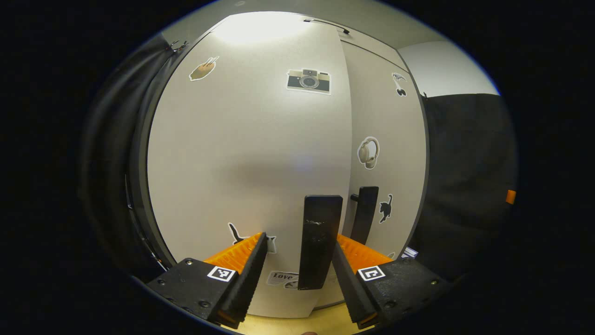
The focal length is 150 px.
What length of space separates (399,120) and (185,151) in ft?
1.02

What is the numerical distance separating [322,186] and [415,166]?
0.686 ft

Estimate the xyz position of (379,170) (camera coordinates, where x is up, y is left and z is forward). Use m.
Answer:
(0.000, -0.121, 0.193)

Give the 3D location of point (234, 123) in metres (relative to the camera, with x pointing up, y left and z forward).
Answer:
(0.051, 0.060, 0.128)

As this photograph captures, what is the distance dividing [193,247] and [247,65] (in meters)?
0.26

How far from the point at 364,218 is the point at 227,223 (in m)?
0.16

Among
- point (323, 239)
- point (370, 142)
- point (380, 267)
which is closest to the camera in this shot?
point (380, 267)

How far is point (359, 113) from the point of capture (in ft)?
0.59

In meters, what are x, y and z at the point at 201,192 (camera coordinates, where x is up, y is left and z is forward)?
(-0.026, 0.099, 0.131)

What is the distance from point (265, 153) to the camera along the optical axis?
0.439ft

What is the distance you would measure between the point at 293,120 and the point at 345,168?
0.241ft

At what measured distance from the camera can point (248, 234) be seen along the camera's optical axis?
0.14 meters

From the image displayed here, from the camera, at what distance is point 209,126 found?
0.12 meters

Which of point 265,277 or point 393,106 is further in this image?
point 393,106

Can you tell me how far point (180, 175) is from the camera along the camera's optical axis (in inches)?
4.96

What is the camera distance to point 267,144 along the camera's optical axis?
0.437ft

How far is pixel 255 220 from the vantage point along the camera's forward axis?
0.14m

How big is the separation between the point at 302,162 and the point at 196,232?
0.16m

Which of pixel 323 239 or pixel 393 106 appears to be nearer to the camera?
pixel 323 239

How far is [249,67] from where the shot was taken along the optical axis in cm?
12.2

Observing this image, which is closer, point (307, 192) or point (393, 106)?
point (307, 192)

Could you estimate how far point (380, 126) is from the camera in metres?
0.19

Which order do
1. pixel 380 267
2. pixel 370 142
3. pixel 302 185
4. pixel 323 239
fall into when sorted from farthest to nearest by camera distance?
pixel 370 142 > pixel 302 185 > pixel 323 239 > pixel 380 267
